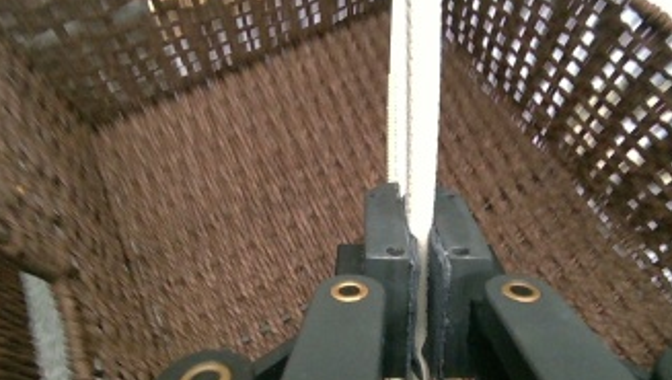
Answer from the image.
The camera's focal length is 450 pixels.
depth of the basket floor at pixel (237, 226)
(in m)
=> 0.27 meters
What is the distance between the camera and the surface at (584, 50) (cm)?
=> 21 centimeters
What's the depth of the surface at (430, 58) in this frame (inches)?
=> 3 inches
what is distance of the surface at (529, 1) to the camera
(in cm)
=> 23 centimeters
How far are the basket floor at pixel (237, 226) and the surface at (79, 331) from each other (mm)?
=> 102 millimeters
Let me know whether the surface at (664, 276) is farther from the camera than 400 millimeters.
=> no
